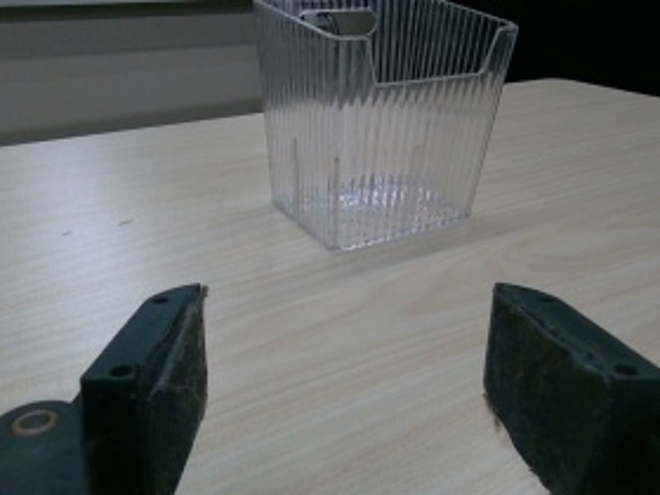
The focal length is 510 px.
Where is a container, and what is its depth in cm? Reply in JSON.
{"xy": [371, 135], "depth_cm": 24.0}
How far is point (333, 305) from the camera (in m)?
0.231
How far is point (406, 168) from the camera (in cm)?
26.0
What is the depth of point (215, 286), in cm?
24.4
